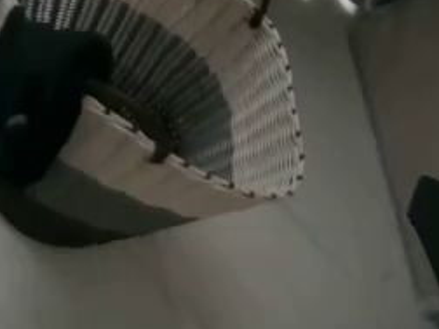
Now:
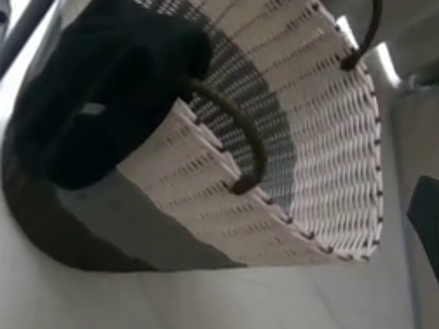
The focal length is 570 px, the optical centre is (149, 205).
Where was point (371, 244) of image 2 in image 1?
[296, 180]
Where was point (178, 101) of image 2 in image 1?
[86, 98]
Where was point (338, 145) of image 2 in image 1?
[261, 96]
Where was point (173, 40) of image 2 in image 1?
[64, 55]
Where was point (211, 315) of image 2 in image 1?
[198, 264]
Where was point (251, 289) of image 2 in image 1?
[233, 234]
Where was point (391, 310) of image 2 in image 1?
[375, 227]
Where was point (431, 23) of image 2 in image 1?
out of view
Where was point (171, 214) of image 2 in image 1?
[118, 189]
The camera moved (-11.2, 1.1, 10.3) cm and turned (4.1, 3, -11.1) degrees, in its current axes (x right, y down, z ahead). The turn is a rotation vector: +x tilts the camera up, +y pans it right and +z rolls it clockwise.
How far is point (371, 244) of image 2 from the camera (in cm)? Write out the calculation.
Match in image 1: (296, 180)
Lens distortion: small
Corrected for the turn = (296, 180) rotated by (-4.1, -3, 11.1) degrees = (263, 246)
Disparity in x = 263 - 371 = -108 px
Pixels from centre = 263 - 149 = 114 px
Depth = (focal length * move right - pixels from centre * move ahead) / disparity = (570 * (-11.2) - 114 * 10.3) / (-108) = (-6384 - 1174.2) / (-108) = -7558.2 / (-108) = 70.0 cm
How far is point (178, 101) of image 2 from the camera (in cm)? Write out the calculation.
Match in image 1: (86, 98)
Lens distortion: small
Corrected for the turn = (86, 98) rotated by (-4.1, -3, 11.1) degrees = (74, 126)
Disparity in x = 74 - 178 = -104 px
Pixels from centre = 74 - 149 = -75 px
Depth = (focal length * move right - pixels from centre * move ahead) / disparity = (570 * (-11.2) - (-75) * 10.3) / (-104) = (-6384 - (-772.5)) / (-104) = -5611.5 / (-104) = 54.0 cm
